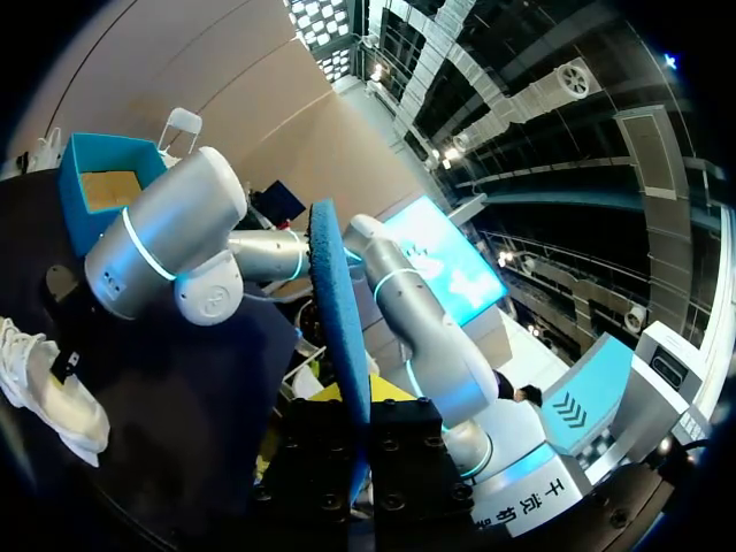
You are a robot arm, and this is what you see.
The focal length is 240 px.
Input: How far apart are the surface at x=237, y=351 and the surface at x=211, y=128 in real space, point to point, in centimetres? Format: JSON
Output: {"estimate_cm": 232}
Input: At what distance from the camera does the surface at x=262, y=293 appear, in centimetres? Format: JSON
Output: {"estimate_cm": 97}
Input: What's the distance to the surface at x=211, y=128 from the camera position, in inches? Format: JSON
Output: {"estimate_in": 66}
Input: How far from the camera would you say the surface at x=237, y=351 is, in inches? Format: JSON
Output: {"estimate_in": 25}
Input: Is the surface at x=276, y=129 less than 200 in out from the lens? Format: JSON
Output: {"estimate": true}
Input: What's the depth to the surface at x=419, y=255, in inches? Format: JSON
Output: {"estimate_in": 70}
